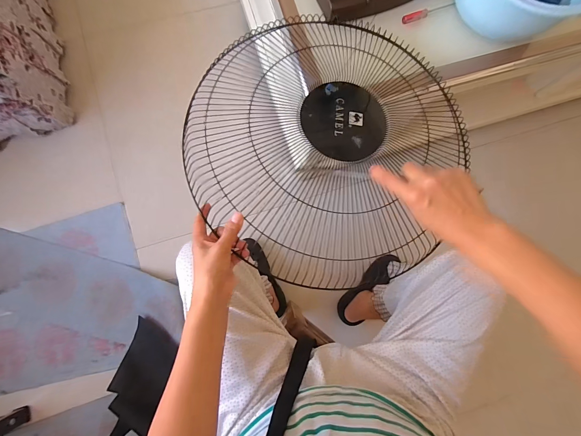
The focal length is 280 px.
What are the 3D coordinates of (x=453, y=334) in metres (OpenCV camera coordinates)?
(0.277, 0.199, 0.483)

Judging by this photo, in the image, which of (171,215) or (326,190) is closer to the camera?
(326,190)

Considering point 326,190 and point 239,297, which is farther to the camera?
point 239,297

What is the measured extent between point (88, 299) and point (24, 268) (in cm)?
22.3

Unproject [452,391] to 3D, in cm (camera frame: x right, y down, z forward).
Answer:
(26.6, 28.5, 46.6)

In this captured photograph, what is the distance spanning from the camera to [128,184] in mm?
945

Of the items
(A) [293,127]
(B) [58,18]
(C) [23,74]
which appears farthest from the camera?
(B) [58,18]

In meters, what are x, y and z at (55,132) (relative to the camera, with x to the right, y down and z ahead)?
(-0.791, -0.287, 0.955)

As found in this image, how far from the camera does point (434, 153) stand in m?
0.446

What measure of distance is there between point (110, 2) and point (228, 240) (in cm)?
141.8

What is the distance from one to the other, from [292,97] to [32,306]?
1070mm

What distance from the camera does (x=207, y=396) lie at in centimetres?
33.5

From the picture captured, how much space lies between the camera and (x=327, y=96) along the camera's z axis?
0.426 metres

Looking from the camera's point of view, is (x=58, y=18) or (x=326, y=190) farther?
(x=58, y=18)

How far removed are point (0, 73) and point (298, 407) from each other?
95.3 centimetres

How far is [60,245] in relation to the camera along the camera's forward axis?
89.7cm

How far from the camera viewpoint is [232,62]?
45.6 cm

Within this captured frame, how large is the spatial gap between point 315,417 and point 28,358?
3.227ft

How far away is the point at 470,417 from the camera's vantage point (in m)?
0.941

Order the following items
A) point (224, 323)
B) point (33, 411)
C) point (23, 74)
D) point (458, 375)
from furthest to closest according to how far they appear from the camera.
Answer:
point (33, 411) → point (23, 74) → point (458, 375) → point (224, 323)

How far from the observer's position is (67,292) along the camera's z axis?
91.5cm

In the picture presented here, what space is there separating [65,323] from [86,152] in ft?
1.838

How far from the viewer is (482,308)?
0.486m
